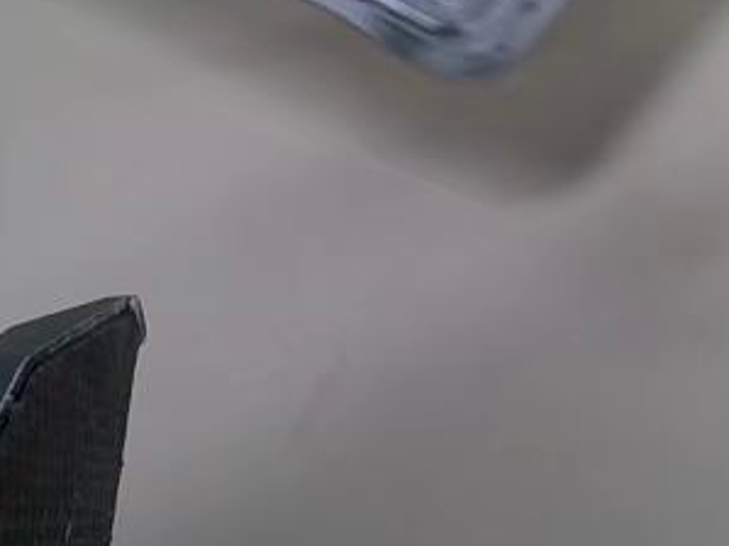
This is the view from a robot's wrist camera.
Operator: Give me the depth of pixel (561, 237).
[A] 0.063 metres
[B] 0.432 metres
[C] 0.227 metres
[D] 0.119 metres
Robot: C
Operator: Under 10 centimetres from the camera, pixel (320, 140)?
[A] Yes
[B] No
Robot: B
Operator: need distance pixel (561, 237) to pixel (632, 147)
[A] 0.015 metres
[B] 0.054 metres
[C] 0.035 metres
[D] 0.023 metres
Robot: C
